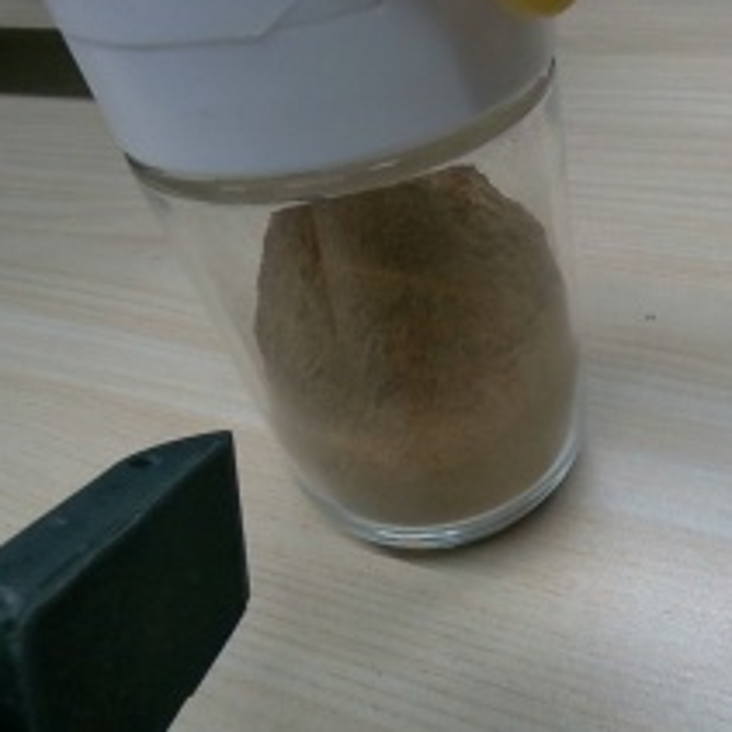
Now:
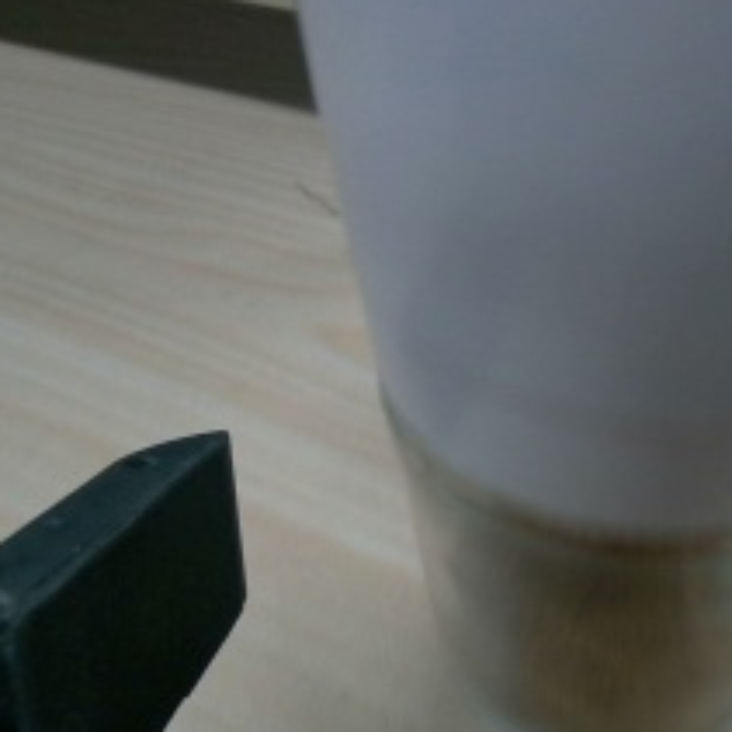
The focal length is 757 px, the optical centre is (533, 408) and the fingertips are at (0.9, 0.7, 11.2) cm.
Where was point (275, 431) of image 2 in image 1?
[171, 347]
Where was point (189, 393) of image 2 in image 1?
[98, 331]
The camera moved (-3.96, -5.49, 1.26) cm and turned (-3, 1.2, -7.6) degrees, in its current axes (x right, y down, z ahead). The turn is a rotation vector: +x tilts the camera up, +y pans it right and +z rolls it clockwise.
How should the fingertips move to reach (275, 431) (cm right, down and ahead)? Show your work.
Same point in image 1: (171, 347)
Lens distortion: small
With the camera's turn undone = (171, 347) rotated by (3, -1.2, 7.6) degrees = (163, 257)
Disparity in y = 257 - 431 = -174 px
Pixels from centre = 257 - 408 = -151 px
Depth = (focal length * move down - pixels from centre * move ahead) / disparity = (757 * (-5.49) - (-151) * 1.26) / (-174) = (-4155.93 - (-190.26)) / (-174) = -3965.67 / (-174) = 22.8 cm
Right of the camera = (x - centre x) * depth / focal length = (275 - 533) * 22.8 / 757 = -7.8 cm
Down from the camera = (y - centre y) * depth / focal length = (431 - 408) * 22.8 / 757 = 0.7 cm
Offset = (right, down, depth) - fingertips = (-7.8, 0.7, 22.8) - (0.9, 0.7, 11.2) = (-8.7, 0.0, 11.6) cm
Between the fingers? no
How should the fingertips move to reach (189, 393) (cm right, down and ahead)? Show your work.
Same point in image 1: (98, 331)
Lens distortion: small
With the camera's turn undone = (98, 331) rotated by (3, -1.2, 7.6) degrees = (90, 230)
Disparity in y = 230 - 393 = -163 px
Pixels from centre = 230 - 408 = -178 px
Depth = (focal length * move down - pixels from centre * move ahead) / disparity = (757 * (-5.49) - (-178) * 1.26) / (-163) = (-4155.93 - (-224.28)) / (-163) = -3931.65 / (-163) = 24.1 cm
Right of the camera = (x - centre x) * depth / focal length = (189 - 533) * 24.1 / 757 = -11.0 cm
Down from the camera = (y - centre y) * depth / focal length = (393 - 408) * 24.1 / 757 = -0.5 cm
Offset = (right, down, depth) - fingertips = (-11.0, -0.5, 24.1) - (0.9, 0.7, 11.2) = (-11.9, -1.2, 12.9) cm
Between the fingers? no
